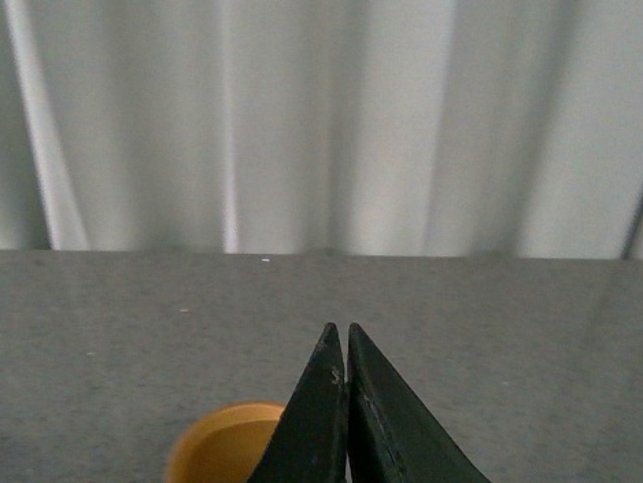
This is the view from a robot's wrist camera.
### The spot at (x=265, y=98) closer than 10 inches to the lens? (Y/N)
N

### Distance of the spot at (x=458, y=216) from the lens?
Its depth is about 24.4 inches.

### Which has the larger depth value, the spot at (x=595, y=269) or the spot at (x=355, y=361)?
The spot at (x=595, y=269) is more distant.

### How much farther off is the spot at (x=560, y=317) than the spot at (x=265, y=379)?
I'd say 3.5 inches.

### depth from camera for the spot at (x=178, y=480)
The spot at (x=178, y=480) sits about 10.4 inches away.

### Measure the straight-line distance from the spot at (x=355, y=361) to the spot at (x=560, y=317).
They're about 21.1 inches apart.

